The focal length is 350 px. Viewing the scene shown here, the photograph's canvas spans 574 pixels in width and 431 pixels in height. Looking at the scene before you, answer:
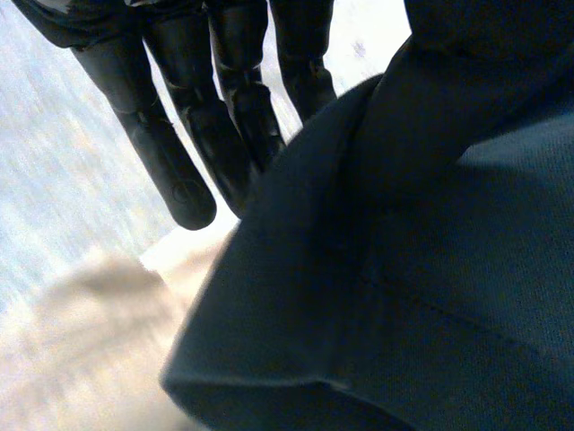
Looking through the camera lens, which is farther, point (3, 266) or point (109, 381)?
point (3, 266)

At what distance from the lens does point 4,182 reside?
48.2cm

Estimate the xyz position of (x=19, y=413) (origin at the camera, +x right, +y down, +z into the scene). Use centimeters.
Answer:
(-10.9, 7.9, 14.2)

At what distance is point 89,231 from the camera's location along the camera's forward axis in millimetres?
538

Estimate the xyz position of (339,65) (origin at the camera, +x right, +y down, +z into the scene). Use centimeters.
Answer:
(9.6, -28.5, 65.1)

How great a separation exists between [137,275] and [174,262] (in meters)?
0.08

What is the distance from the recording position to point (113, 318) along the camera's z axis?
18.5cm

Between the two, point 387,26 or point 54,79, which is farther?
point 387,26

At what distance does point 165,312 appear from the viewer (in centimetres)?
19.8

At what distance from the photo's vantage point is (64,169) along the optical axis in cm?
50.8

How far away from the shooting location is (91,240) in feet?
1.78

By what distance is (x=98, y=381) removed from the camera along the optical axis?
156 millimetres

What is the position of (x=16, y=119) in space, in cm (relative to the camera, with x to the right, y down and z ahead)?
(-36.8, -13.4, 47.4)

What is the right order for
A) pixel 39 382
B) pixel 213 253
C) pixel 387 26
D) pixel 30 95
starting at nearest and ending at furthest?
pixel 39 382
pixel 213 253
pixel 30 95
pixel 387 26

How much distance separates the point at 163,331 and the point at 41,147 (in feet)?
1.47

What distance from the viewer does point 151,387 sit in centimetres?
15.9

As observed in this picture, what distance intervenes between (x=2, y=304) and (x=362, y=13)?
0.77m

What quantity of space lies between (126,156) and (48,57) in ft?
0.53

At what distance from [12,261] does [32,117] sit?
8.24 inches

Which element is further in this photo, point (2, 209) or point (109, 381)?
point (2, 209)

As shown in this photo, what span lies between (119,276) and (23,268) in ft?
1.30

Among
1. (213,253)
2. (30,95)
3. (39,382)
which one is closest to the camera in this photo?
(39,382)

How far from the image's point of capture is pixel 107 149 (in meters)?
0.53
